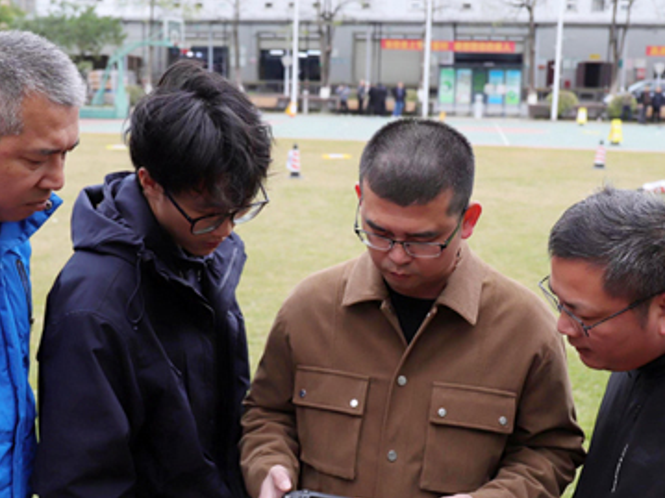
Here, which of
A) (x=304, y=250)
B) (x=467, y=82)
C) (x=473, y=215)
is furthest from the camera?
(x=467, y=82)

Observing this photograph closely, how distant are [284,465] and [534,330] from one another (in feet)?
2.61

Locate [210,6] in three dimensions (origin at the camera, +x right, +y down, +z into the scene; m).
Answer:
(-7.82, -15.51, 51.67)

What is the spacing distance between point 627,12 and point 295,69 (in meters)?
20.4

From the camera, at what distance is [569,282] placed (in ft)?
6.83

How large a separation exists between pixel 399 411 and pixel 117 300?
842mm

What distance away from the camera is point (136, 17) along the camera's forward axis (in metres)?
53.3

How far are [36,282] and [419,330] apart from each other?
697 cm

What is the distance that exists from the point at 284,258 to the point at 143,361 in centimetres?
765

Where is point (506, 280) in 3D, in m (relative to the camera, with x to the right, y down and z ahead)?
(0.51, 0.09, 2.43)

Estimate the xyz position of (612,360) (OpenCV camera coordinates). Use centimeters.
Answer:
(70, 28, 210)

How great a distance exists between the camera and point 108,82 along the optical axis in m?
41.0

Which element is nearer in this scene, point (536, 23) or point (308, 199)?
point (308, 199)

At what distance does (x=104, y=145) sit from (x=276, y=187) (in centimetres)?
928

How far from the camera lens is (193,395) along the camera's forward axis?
2295 mm

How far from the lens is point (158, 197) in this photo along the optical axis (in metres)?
2.19

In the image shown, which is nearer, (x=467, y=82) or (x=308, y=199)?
(x=308, y=199)

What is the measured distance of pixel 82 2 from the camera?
53.1m

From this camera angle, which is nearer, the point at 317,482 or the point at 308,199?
the point at 317,482

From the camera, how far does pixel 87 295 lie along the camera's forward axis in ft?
6.58

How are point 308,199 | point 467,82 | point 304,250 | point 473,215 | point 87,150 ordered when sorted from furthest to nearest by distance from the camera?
point 467,82 > point 87,150 > point 308,199 > point 304,250 > point 473,215

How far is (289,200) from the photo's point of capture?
45.7 feet

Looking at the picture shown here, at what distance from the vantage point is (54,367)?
202 centimetres
